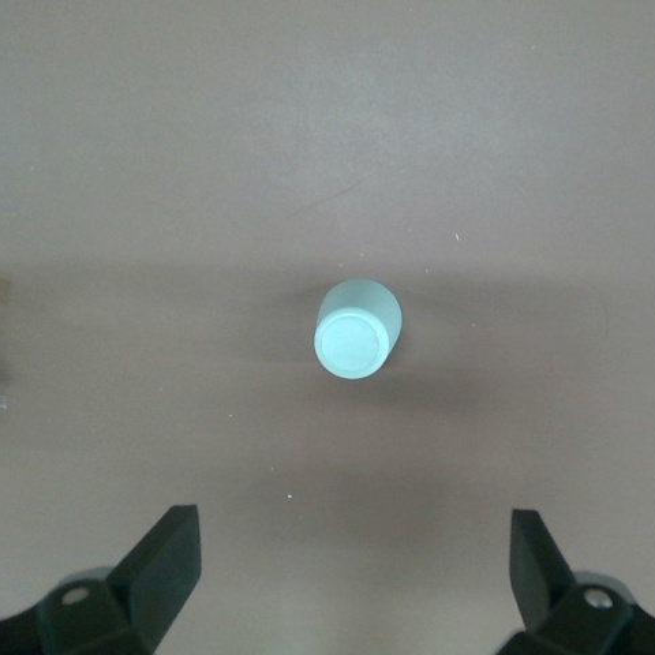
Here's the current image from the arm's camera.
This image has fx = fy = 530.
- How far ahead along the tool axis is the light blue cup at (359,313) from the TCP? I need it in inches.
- 9.3 in
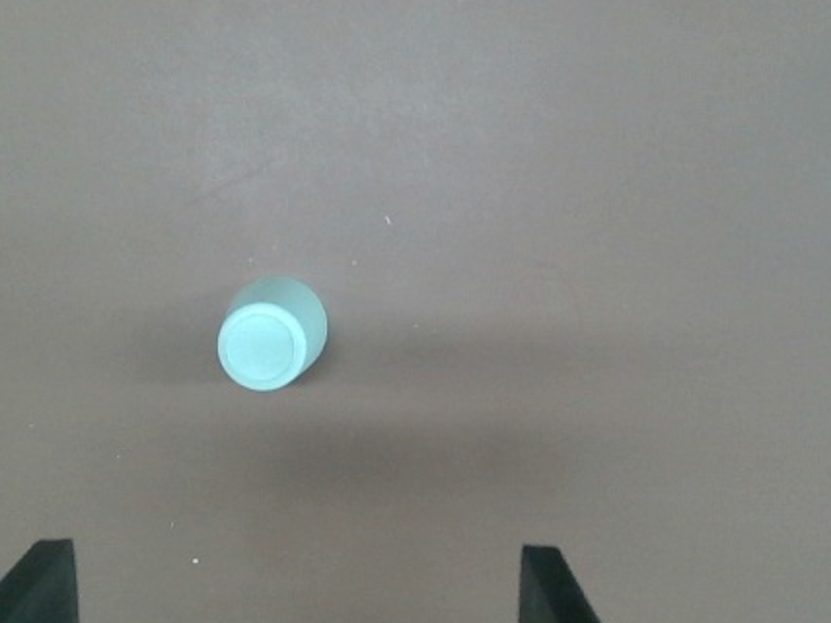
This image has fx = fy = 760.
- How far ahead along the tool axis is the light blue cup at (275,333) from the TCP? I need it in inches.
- 12.3 in
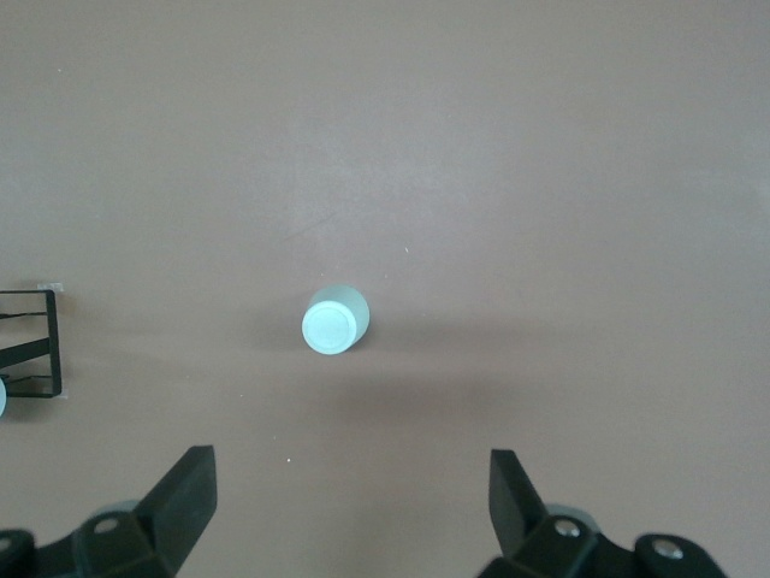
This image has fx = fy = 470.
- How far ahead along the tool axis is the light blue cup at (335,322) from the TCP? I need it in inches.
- 12.4 in
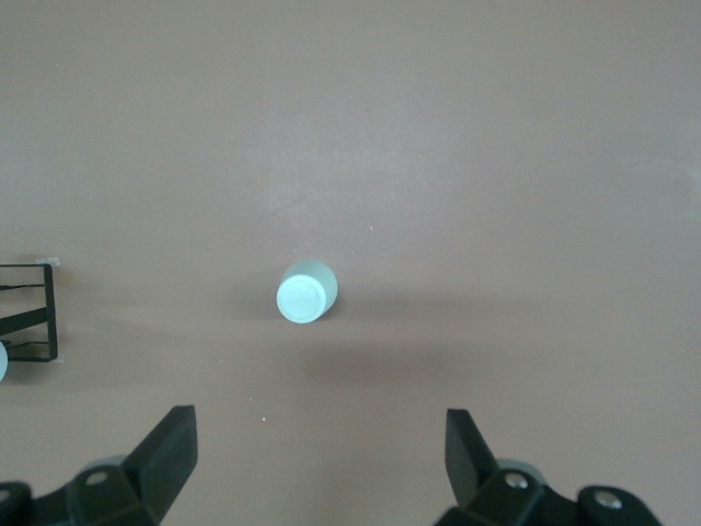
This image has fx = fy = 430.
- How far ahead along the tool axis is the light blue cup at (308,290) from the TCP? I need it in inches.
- 12.4 in
